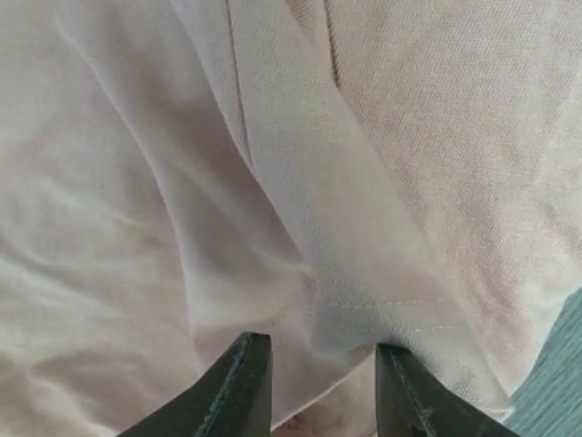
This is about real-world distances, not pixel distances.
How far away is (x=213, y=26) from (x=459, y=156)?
6.3cm

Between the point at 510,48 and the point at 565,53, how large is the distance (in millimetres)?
12

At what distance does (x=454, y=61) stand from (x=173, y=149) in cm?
6.8

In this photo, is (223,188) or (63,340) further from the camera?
(63,340)

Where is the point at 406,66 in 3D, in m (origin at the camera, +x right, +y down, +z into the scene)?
(0.026, -0.034, 0.141)

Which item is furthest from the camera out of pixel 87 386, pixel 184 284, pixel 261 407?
pixel 87 386

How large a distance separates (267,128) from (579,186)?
0.249 ft

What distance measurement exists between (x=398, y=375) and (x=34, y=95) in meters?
0.111

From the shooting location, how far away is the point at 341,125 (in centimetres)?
13.9

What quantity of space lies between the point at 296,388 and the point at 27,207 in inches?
3.31

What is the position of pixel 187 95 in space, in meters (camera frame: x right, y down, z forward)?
(-0.024, -0.028, 0.150)

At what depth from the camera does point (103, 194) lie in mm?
165

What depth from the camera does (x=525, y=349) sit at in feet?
0.560

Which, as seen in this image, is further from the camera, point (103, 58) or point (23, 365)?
point (23, 365)

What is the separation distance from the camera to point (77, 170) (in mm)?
163

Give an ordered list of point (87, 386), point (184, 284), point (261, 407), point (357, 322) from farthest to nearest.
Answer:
point (87, 386), point (184, 284), point (357, 322), point (261, 407)

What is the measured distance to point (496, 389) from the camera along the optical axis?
6.27 inches

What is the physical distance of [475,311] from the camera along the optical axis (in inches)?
6.51

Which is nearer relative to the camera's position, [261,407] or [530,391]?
[261,407]

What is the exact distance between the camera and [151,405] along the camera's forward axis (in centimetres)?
19.6

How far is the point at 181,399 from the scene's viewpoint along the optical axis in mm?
101

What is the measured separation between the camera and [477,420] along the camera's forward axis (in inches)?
3.49

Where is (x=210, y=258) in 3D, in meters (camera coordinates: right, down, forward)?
(-0.021, 0.011, 0.163)
